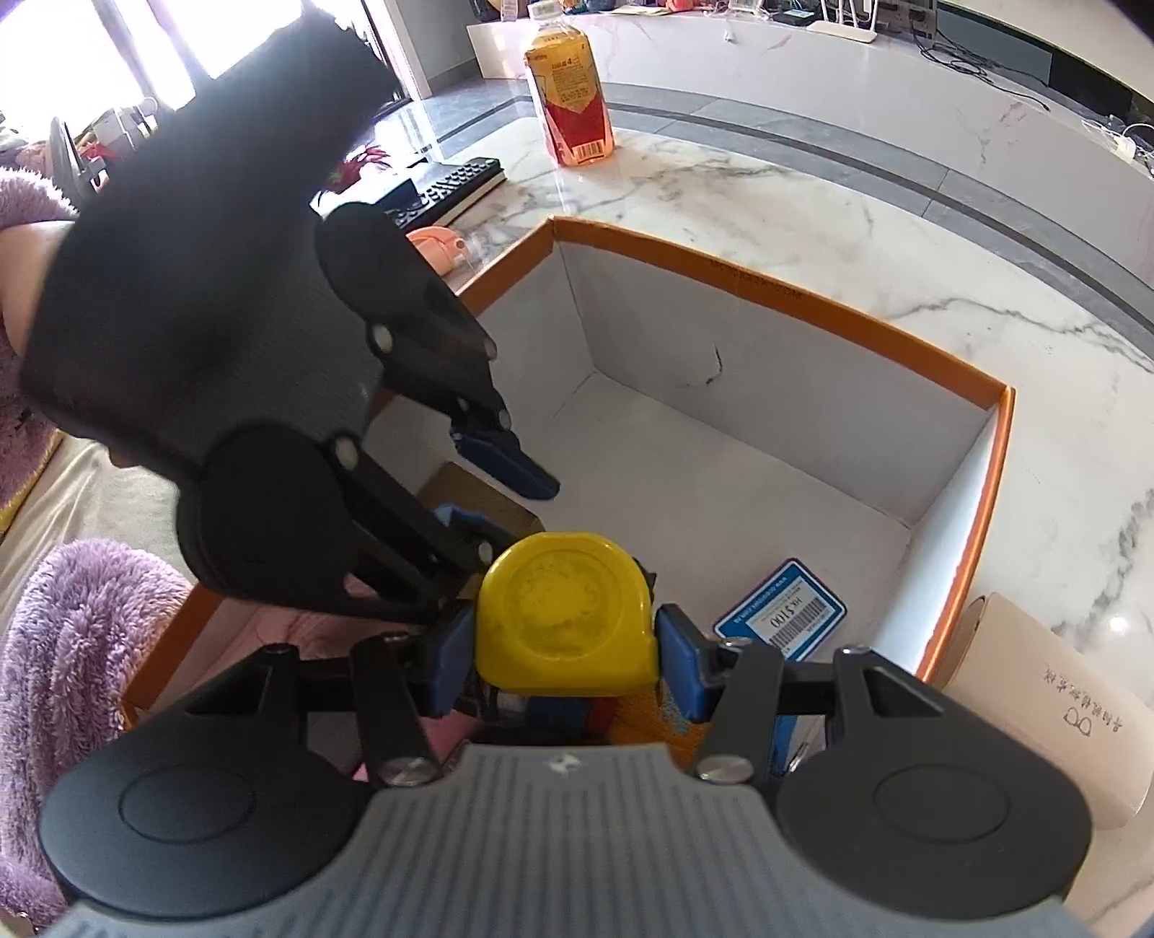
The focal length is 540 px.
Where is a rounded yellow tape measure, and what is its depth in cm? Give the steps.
Pixel: (562, 604)
Opposite edges: (477, 614), (650, 614)
Size in the image = 650 - 477 = 173 px
Actual size ≈ 4.1 cm
Depth = focal length × actual size / size in the image = 540 × 4.1 / 173 = 12.8 cm
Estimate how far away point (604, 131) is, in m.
0.461
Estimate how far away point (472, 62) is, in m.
2.024
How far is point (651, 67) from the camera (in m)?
1.456
